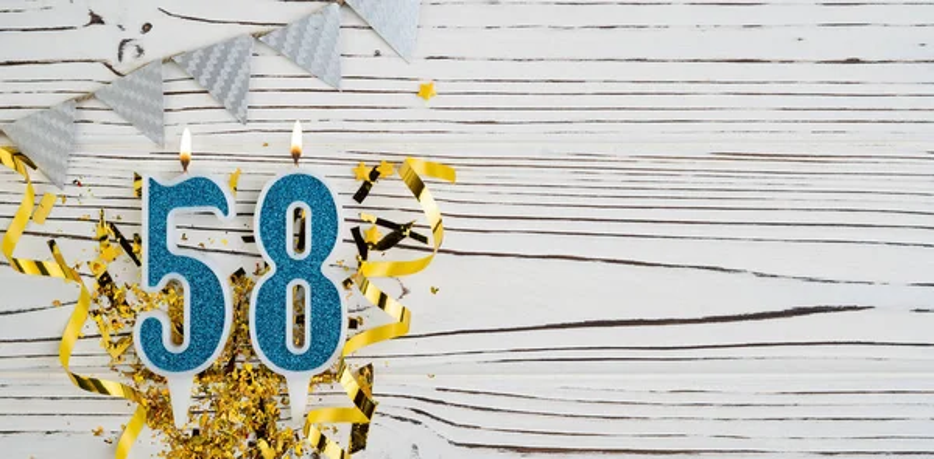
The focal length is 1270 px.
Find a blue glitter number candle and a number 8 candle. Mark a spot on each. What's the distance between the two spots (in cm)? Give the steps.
Blue glitter number candle: pixel (192, 279), depth: about 46.2 cm
Number 8 candle: pixel (299, 274), depth: about 46.3 cm
Offset in the image plane: about 3.9 cm
Depth offset = 46.3 - 46.2 = 0.1 cm
Distance = sqrt(offset in the image plane^2 + depth offset^2) = sqrt(3.9^2 + 0.1^2) = 3.9 cm
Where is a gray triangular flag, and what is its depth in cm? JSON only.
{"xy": [223, 72], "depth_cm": 47.3}
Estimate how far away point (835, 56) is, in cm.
48.4
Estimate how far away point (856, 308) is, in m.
0.48
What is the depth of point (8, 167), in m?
0.47
